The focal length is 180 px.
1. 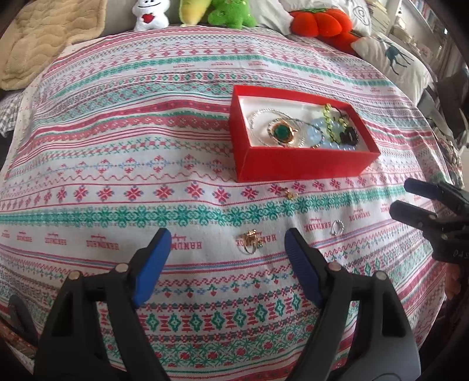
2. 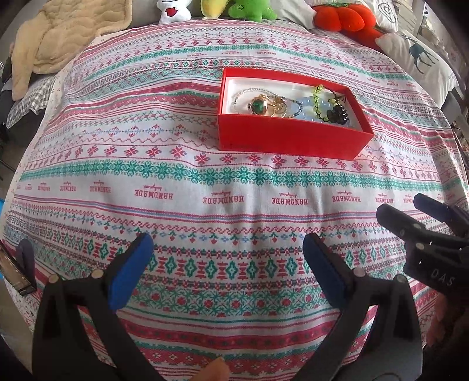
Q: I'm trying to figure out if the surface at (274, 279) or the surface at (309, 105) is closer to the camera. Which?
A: surface at (274, 279)
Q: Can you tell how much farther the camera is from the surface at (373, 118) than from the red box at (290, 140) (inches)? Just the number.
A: 1.8
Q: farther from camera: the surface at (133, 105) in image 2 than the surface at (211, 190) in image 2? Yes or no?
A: yes
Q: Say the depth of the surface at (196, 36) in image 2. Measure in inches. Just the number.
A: 12.1
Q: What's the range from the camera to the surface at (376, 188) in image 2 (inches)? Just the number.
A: 6.9
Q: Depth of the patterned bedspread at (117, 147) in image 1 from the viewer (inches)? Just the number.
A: 6.7
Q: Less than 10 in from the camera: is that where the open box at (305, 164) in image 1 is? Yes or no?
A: yes
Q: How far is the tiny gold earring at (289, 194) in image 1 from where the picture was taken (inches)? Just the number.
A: 7.1
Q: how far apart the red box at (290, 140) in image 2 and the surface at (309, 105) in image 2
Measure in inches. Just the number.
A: 2.3
